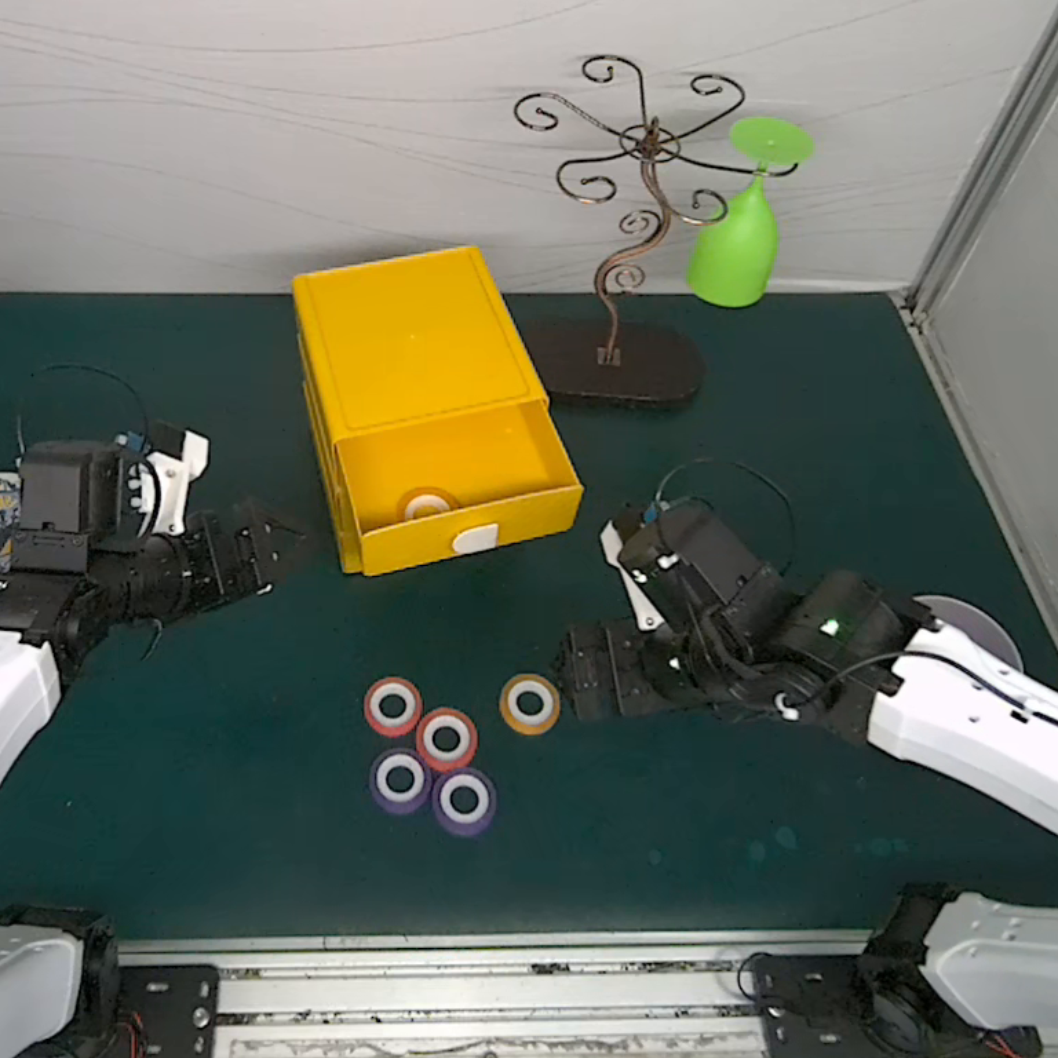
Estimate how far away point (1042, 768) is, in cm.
47.6
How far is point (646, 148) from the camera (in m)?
0.927
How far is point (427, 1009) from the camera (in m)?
0.765
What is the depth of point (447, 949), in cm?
79.3
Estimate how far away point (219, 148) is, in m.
1.098
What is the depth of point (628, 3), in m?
0.980
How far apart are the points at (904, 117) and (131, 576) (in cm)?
92.1
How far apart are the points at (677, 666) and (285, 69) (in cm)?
68.9
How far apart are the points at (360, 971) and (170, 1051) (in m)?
0.148
